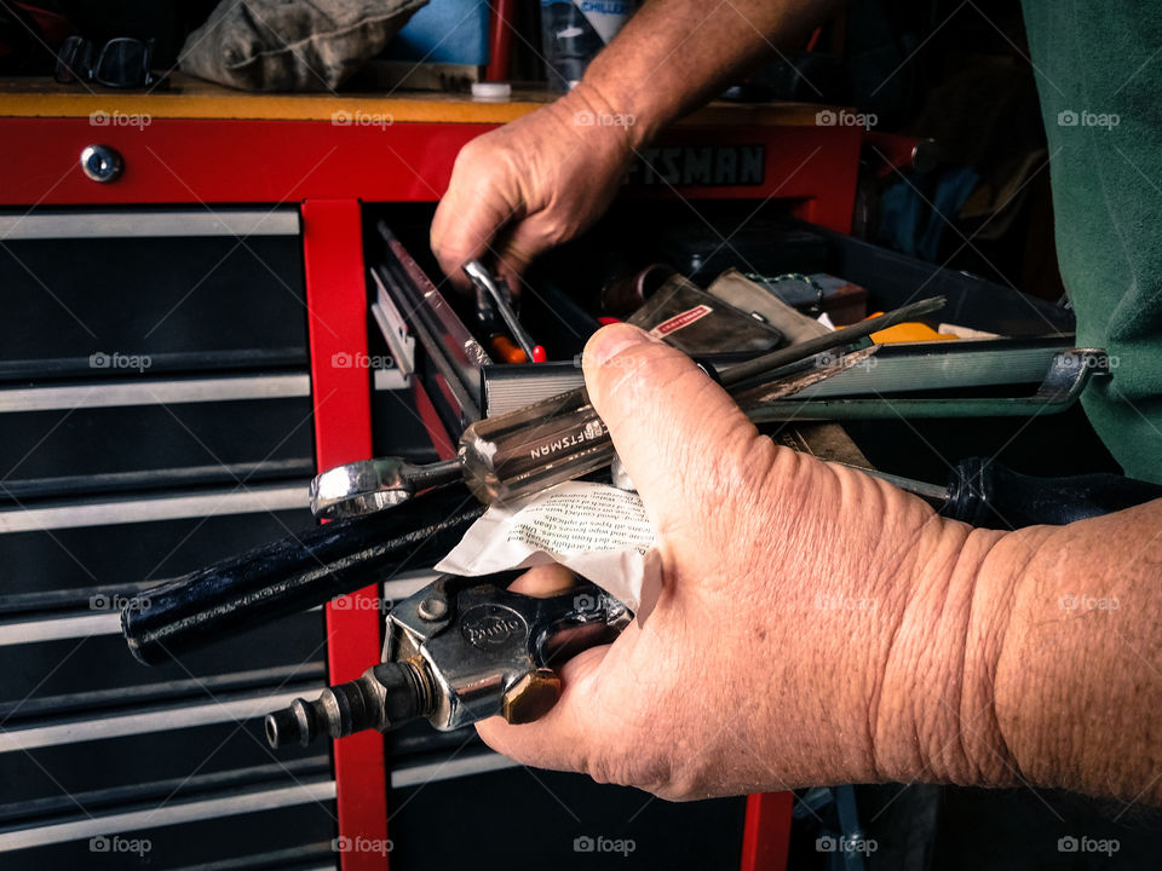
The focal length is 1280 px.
- the socket wrench head @ (375, 485) depth value: 21 inches
- measured depth of the spot at (1040, 645): 18 inches
- the white plastic packet camera distance: 20 inches
- depth of the spot at (708, 469): 19 inches
- true distance the socket wrench head @ (375, 485) to the white plastic packet @ (569, 540): 3 inches
- the spot at (858, 633) to the spot at (1034, 567) dist: 3 inches
